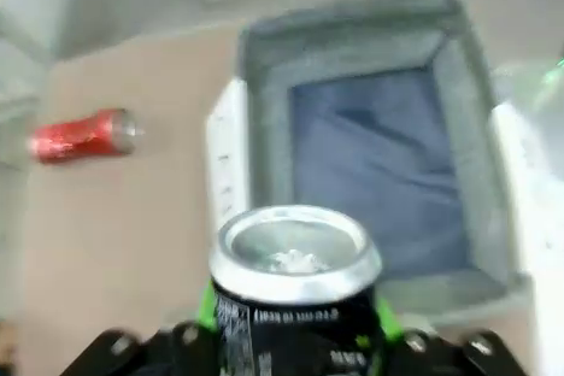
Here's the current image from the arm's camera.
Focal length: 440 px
Suppose a straight sweep across the picture passes the red can located at (x=83, y=139) and then the dark can located at (x=294, y=299). Does it end on the left or right side?
1: left 2: right

2

Would a coin placed midway between the red can located at (x=83, y=139) and the dark can located at (x=294, y=299) be on the right of the dark can located at (x=294, y=299) in the photo?
1: no 2: yes

1

